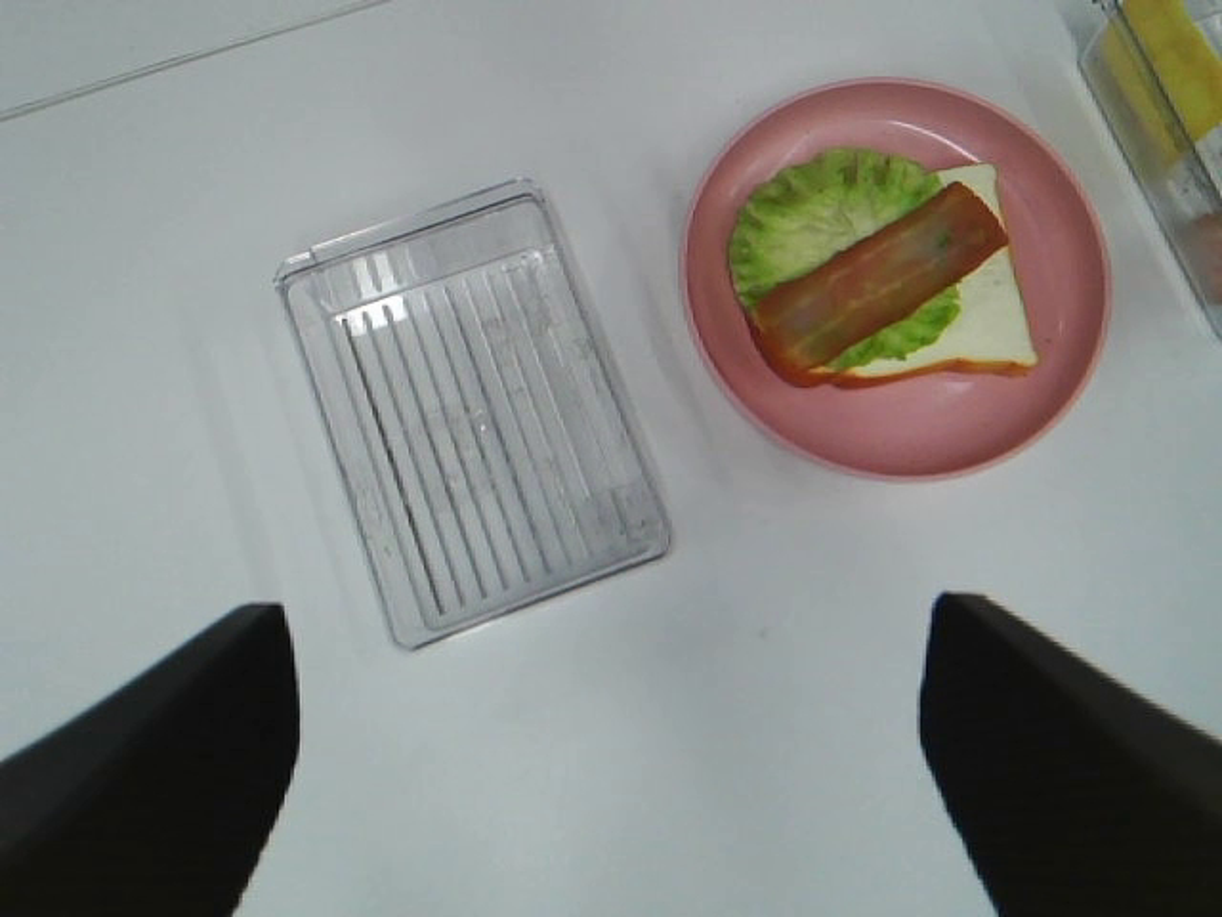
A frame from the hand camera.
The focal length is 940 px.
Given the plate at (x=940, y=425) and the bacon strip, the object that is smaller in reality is the bacon strip.
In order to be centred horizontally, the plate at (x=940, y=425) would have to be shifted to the left.
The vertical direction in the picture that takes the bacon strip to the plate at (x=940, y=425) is down.
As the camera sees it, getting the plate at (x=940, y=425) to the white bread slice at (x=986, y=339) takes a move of 0.02 metres right, 0.04 metres up and 0.01 metres back.
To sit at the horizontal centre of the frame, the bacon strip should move left.
